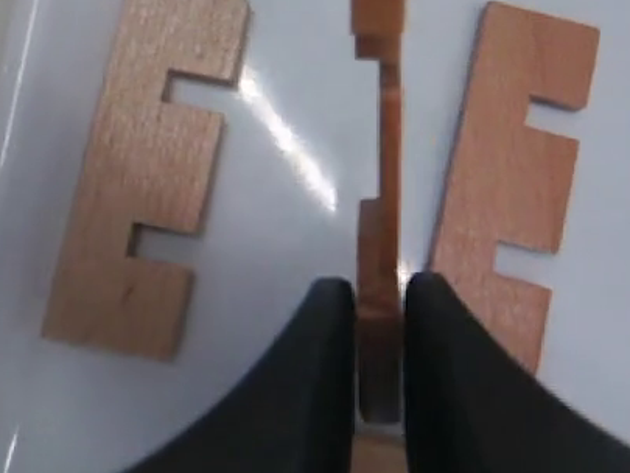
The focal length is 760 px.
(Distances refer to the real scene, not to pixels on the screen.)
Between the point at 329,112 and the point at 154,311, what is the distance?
55mm

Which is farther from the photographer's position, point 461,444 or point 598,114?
point 598,114

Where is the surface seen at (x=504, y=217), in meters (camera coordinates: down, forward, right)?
(-0.004, 0.164, 0.041)

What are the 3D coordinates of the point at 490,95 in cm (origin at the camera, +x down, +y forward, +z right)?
(-3.1, 16.4, 3.8)

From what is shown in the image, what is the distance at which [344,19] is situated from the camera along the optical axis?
0.166 metres

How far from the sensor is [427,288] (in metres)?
0.111

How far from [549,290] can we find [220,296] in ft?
0.229

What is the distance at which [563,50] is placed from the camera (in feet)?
0.539

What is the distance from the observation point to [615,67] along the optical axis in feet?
0.555

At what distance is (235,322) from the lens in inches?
6.44

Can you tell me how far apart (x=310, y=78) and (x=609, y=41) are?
0.069 meters

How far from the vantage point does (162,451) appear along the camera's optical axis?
73mm

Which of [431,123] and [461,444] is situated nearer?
[461,444]

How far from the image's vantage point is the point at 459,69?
0.167 meters

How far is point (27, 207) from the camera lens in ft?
0.529

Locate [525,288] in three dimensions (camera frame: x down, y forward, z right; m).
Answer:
(0.011, 0.163, 0.045)

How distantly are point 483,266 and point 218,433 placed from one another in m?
0.099

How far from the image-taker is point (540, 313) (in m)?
0.164

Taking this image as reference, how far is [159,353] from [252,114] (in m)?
0.053
